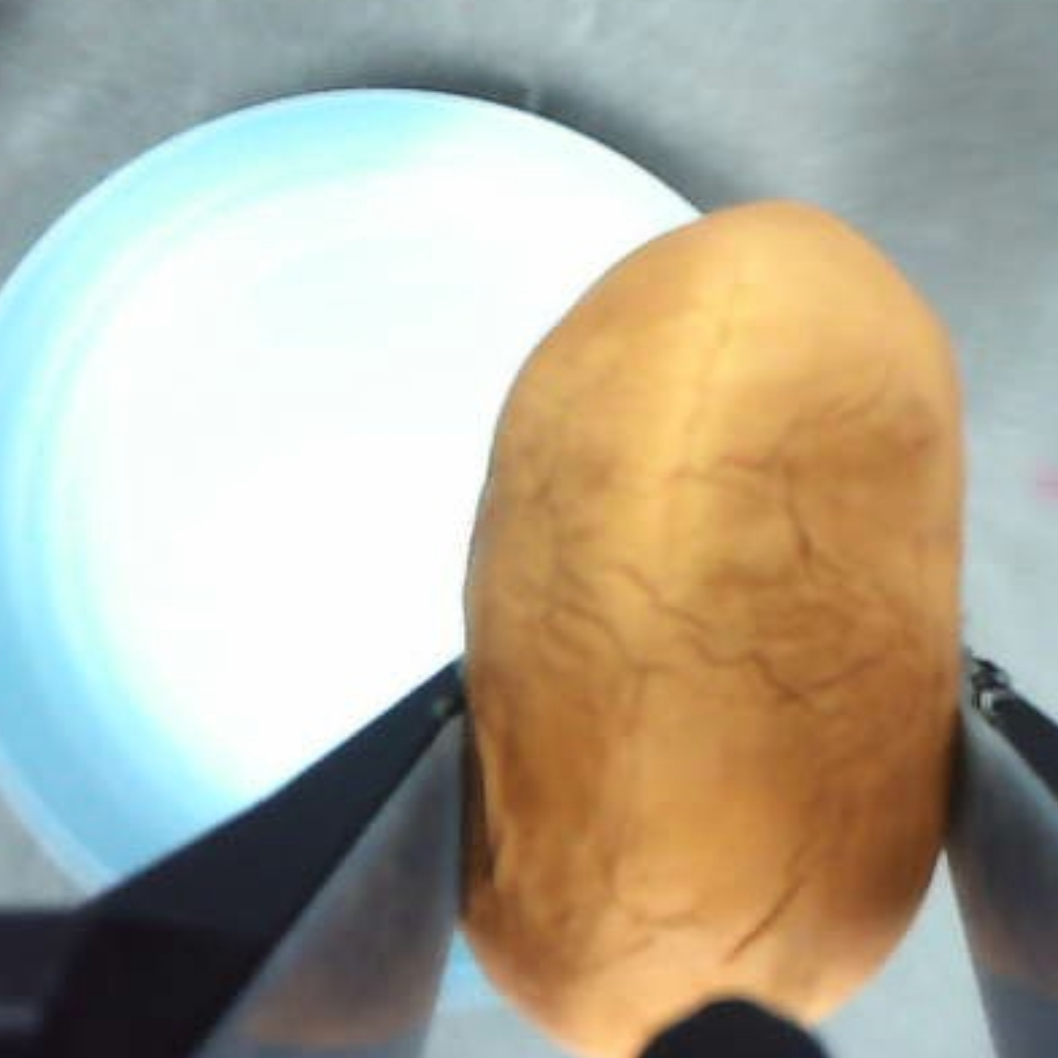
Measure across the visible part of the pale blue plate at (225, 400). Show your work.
Actual size ~ 18.3 cm
Edge pixels: (35, 830), (432, 94)
Size in the image = sqrt((432 - 35)**2 + (830 - 94)**2) = 836 px
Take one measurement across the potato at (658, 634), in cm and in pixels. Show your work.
Actual size ~ 4.6 cm
Edge pixels: (467, 633), (959, 637)
Size in the image = sqrt((959 - 467)**2 + (637 - 633)**2) = 492 px
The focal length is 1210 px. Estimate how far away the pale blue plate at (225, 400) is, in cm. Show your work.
Distance from the camera = focal length * actual size / size in the image = 1210 * 18.3 / 836 = 26.5 cm
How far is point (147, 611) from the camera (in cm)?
28.7
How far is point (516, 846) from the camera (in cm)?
10.5
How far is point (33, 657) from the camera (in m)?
0.276
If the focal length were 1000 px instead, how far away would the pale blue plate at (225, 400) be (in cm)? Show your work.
Distance from the camera = focal length * actual size / size in the image = 1000 * 18.3 / 836 = 21.9 cm
